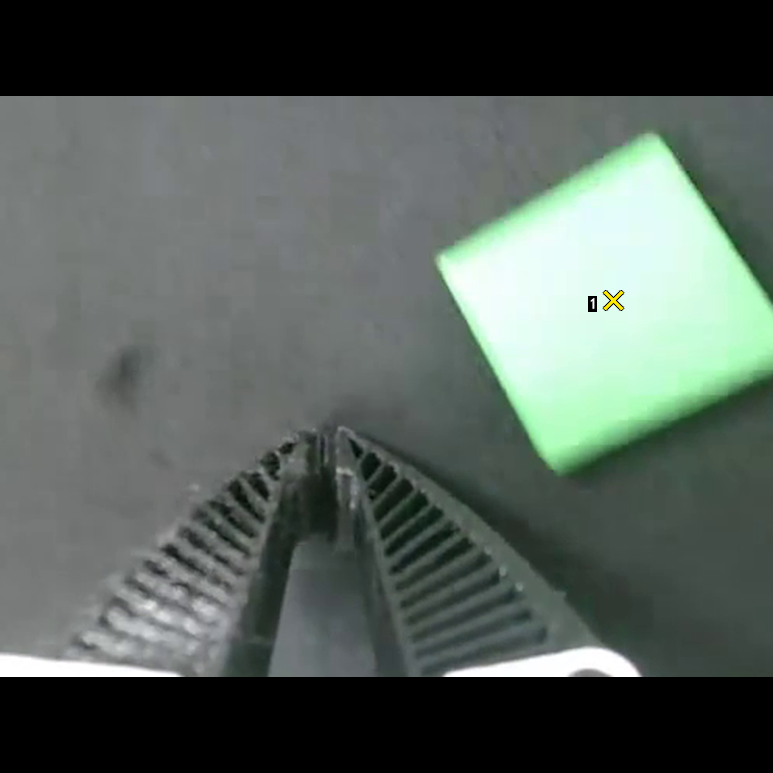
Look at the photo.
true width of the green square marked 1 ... 42 mm
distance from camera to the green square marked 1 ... 117 mm
